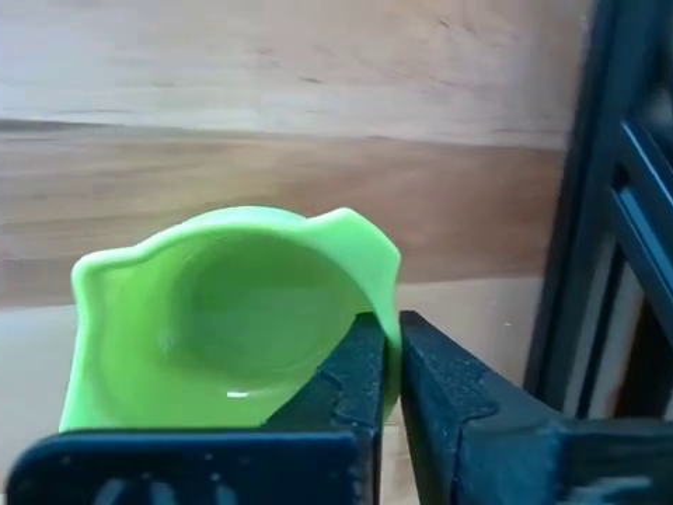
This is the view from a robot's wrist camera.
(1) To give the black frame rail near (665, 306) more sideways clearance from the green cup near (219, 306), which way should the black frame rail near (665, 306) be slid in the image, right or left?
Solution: Right
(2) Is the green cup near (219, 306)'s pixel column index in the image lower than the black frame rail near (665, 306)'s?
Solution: Yes
